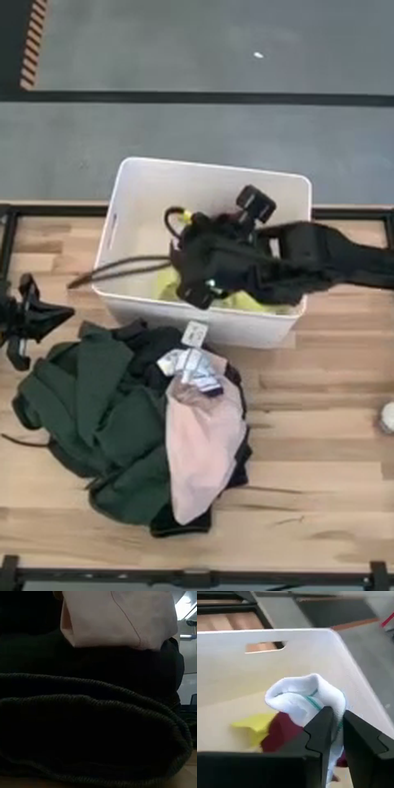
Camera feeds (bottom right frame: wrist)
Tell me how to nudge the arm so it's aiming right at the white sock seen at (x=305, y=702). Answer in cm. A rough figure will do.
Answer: Left: 2 centimeters and up: 1 centimeter
